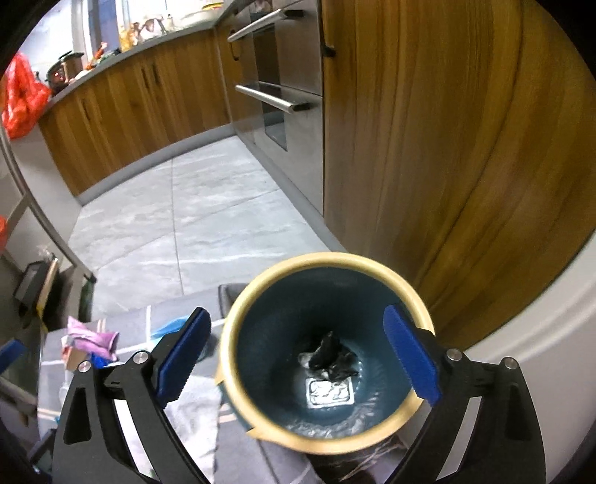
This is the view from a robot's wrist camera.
- between the surface at (425, 111) and the surface at (152, 151) which is further from camera
a: the surface at (425, 111)
b: the surface at (152, 151)
- b: the surface at (152, 151)
- Which object has the greater depth, the surface at (364, 122) or the surface at (465, 149)?
a: the surface at (364, 122)
b: the surface at (465, 149)
- a: the surface at (364, 122)
- Can you measure the surface at (465, 149) to the surface at (364, 122)?
a: 13.7 inches
b: 6.6 inches
- b: 6.6 inches
- Depth of the surface at (456, 236) from the viewer?
a: 14.9 inches
b: 9.0 inches
- b: 9.0 inches
- What's the z-distance of the surface at (281, 119) from the camera?
a: 22.6 inches
b: 46.3 inches
- a: 22.6 inches
